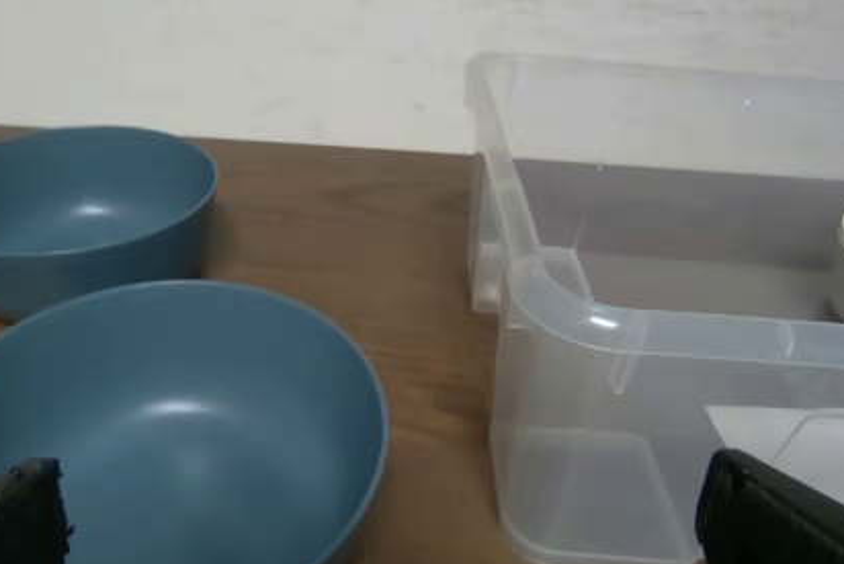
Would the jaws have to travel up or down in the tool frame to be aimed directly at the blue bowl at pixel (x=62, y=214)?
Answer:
Down.
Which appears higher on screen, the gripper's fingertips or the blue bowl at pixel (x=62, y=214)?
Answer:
The blue bowl at pixel (x=62, y=214).
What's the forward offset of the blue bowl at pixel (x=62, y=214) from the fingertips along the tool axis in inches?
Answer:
14.0 in.
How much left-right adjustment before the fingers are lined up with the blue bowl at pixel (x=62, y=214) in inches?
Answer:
Left by 8.4 in.
